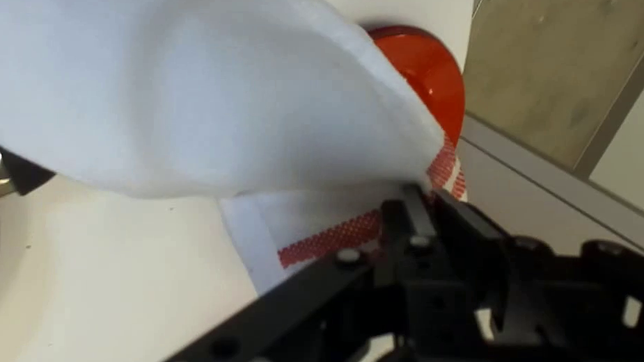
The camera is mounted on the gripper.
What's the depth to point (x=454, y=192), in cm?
Estimated at 18 cm.
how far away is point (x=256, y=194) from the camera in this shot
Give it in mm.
That's 179 mm.
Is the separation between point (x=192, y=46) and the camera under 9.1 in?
yep
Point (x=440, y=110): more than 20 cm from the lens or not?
yep
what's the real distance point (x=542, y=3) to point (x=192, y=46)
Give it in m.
Somewhere around 2.06 m.
